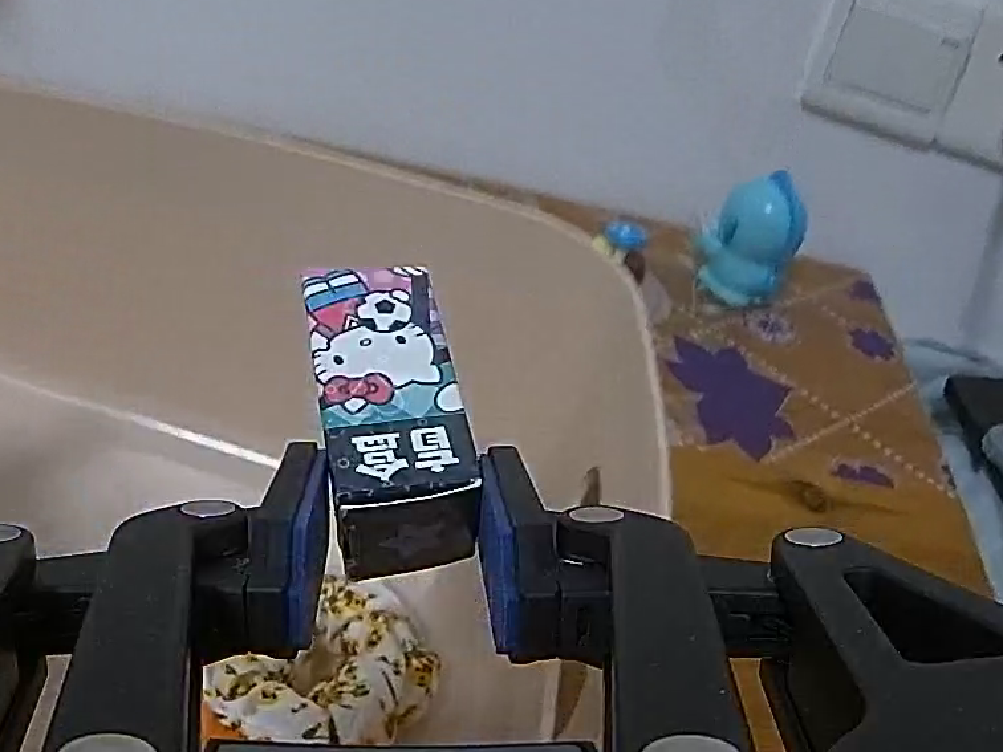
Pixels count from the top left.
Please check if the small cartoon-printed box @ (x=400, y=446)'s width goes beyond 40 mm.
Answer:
No.
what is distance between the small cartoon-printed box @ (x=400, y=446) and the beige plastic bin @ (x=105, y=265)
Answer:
Around 206 mm, point to point.
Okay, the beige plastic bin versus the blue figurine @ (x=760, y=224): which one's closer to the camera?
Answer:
The beige plastic bin is closer to the camera.
